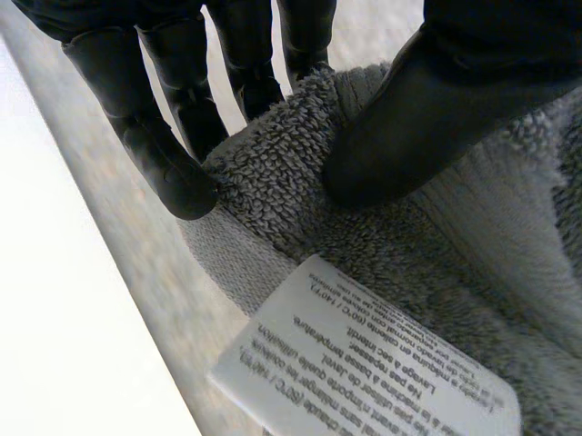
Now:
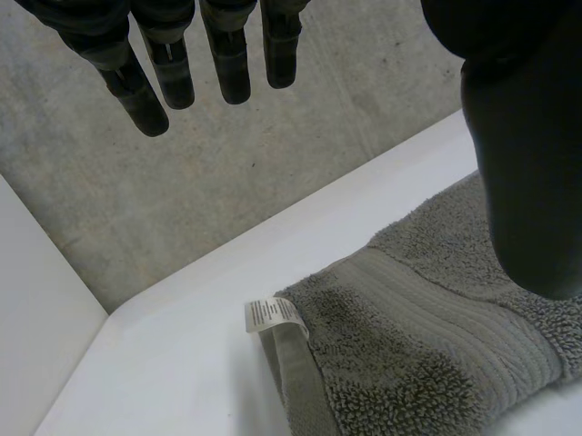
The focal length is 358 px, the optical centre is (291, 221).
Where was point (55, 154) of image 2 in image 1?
[197, 328]
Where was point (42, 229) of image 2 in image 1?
[179, 392]
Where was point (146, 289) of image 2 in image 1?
out of view
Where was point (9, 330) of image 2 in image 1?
out of view
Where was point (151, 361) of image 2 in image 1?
out of view
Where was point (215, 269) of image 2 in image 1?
out of view
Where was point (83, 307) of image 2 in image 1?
out of view
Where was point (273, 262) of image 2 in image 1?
out of view
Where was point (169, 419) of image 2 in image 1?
out of view
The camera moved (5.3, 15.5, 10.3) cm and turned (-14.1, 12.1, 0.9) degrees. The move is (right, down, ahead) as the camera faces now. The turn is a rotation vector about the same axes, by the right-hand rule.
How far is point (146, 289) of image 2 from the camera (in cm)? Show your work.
In image 1: out of view, so can't triangulate
Depth ≈ 63.8 cm
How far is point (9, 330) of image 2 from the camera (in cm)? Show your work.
In image 1: out of view, so can't triangulate
Depth ≈ 41.0 cm
